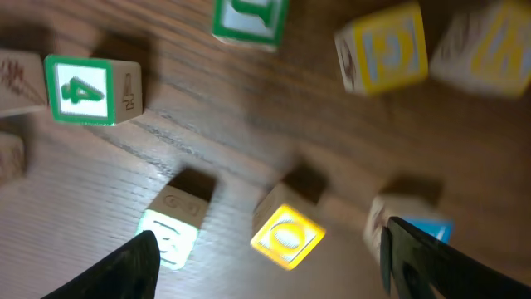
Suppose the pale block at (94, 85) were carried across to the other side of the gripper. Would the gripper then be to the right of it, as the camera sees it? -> no
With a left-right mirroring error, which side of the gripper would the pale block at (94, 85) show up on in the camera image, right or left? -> right
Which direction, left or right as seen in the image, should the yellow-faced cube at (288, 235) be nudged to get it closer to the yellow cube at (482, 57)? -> right
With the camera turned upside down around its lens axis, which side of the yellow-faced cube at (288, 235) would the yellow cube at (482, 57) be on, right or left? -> left
